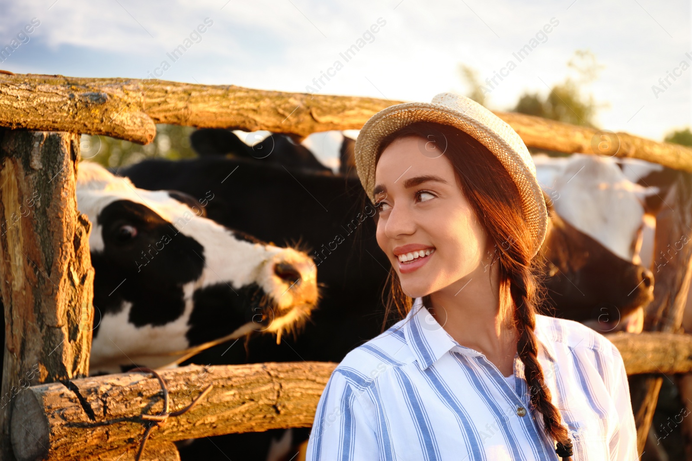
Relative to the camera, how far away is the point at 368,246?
332 cm

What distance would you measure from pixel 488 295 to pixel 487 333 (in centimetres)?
10

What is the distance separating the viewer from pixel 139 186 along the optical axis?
351 centimetres

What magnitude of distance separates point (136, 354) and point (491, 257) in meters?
1.79

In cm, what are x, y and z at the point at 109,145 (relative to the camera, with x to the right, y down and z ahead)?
(-320, -115, 745)

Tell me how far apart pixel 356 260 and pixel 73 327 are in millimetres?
1808

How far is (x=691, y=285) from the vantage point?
540 centimetres

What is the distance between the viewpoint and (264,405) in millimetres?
2014

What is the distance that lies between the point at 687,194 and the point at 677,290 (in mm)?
732

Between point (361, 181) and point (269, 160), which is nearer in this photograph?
point (361, 181)

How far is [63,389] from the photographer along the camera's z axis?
1.63m

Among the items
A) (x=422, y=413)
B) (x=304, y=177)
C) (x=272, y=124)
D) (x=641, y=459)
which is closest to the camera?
(x=422, y=413)

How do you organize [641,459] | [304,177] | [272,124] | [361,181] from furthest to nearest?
[641,459]
[304,177]
[272,124]
[361,181]

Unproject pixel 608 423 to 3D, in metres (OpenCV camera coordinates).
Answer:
(0.63, 0.47, 1.33)

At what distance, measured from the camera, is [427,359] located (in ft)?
4.14

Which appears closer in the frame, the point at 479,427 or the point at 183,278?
the point at 479,427

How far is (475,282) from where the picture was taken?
1.43m

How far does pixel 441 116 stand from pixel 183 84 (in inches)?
47.4

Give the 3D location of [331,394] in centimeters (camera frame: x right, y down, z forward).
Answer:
(-3, 34, 116)

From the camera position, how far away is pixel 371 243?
332 cm

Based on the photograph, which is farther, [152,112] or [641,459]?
[641,459]

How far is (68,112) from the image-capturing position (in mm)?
1698

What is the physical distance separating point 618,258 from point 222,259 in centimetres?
269
